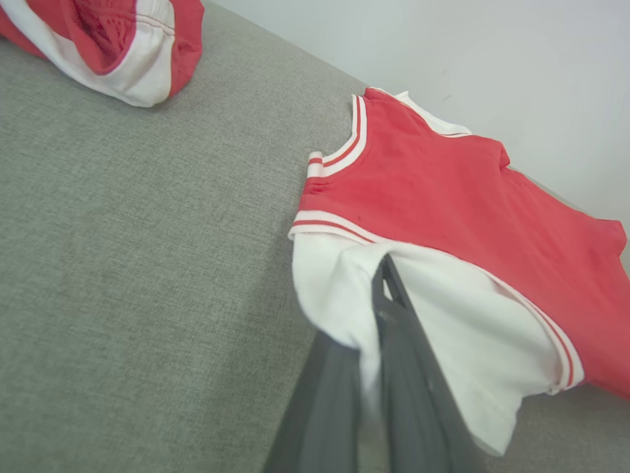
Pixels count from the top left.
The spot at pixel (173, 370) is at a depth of 13 cm.
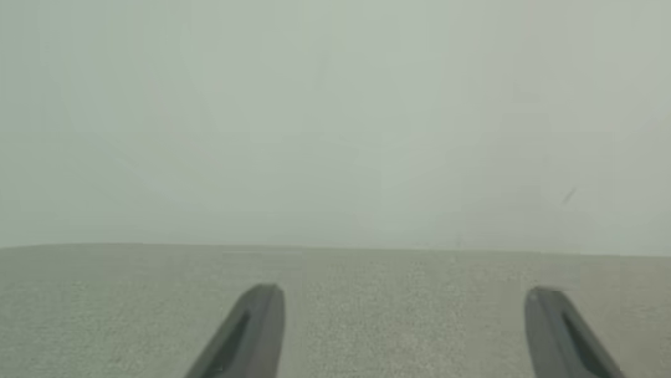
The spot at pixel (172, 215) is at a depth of 66 cm.
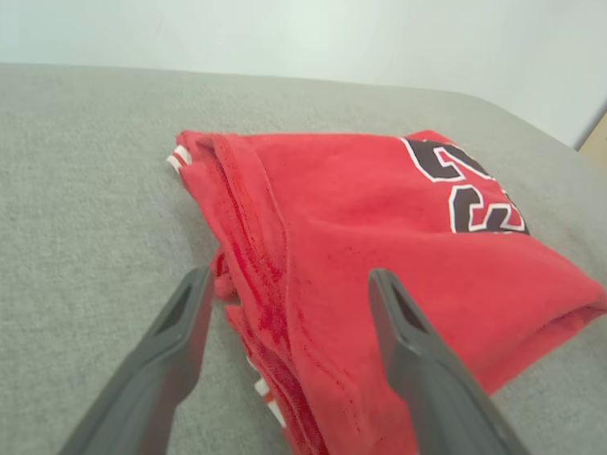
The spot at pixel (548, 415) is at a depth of 19 cm.
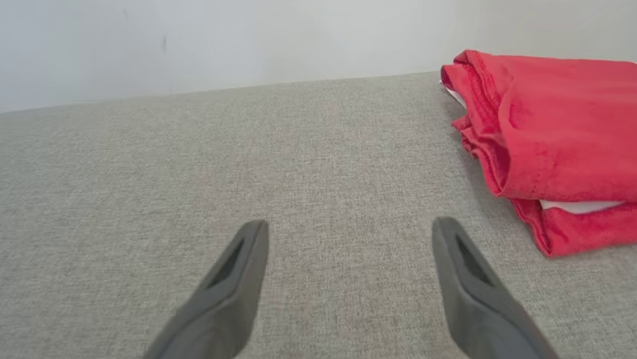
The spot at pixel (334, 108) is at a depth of 30 cm.
